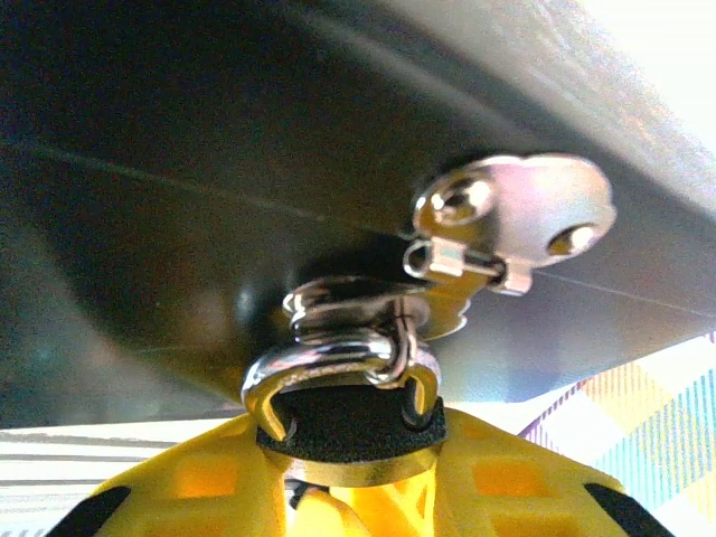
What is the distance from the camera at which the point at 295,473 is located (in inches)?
2.91

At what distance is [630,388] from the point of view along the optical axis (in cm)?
65.0

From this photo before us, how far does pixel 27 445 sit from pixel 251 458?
304 mm

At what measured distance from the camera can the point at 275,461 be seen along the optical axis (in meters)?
0.07

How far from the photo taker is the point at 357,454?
0.07 metres

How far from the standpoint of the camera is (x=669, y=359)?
628 millimetres

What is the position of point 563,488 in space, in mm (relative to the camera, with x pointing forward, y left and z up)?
(61, -30, -31)

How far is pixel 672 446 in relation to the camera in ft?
1.95

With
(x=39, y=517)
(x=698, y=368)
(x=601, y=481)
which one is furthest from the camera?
(x=698, y=368)

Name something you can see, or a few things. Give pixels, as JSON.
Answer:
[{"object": "shackle", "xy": [336, 364]}, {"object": "hasp", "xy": [515, 218]}]

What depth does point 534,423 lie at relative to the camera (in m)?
0.73

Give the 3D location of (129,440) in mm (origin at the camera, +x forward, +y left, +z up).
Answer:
(327, 167, -128)

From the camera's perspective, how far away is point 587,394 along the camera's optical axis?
68.7cm

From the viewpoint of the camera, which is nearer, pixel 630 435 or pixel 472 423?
pixel 472 423

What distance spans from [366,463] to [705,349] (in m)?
0.73

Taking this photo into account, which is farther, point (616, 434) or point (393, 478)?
point (616, 434)

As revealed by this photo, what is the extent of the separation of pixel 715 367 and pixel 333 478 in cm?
72.4
